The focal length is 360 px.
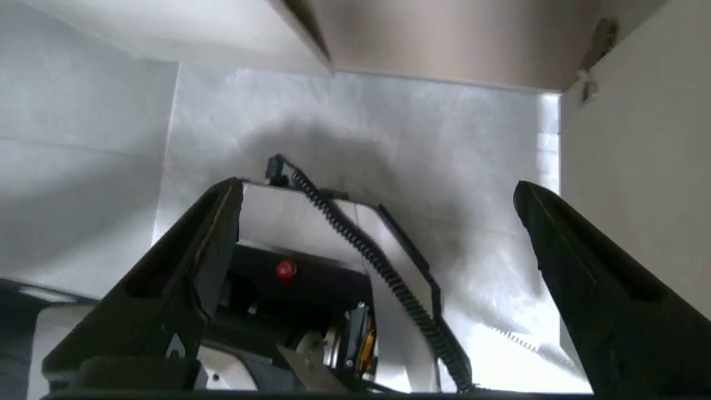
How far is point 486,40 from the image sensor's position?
575 mm

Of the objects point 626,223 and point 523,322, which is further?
point 523,322

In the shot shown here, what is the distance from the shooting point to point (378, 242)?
515 millimetres

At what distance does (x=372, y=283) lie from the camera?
0.513m

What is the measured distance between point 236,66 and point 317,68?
0.586 feet

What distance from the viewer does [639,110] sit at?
355 mm

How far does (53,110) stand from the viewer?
634mm

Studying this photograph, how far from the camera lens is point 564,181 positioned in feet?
1.813

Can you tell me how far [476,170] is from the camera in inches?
28.17

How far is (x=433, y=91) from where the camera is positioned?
2.407 feet

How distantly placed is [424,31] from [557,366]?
646 mm

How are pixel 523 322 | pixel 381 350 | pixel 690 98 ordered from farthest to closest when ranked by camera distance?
pixel 523 322 > pixel 381 350 > pixel 690 98

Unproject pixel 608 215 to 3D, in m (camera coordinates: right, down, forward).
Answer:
(0.292, 0.018, 0.416)

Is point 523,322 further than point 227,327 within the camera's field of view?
Yes

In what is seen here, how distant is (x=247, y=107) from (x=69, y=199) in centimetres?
39.5

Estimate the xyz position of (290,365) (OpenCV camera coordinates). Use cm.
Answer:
(-6.3, 16.4, 35.9)

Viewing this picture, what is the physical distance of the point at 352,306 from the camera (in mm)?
532

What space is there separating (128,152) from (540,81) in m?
0.824

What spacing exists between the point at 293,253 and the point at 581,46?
53.1 cm

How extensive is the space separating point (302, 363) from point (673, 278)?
13.65 inches

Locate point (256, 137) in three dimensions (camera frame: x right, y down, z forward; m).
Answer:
(-0.224, -0.142, 0.833)

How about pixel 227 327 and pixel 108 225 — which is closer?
pixel 227 327

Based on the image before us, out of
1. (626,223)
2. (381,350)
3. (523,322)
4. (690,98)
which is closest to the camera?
(690,98)
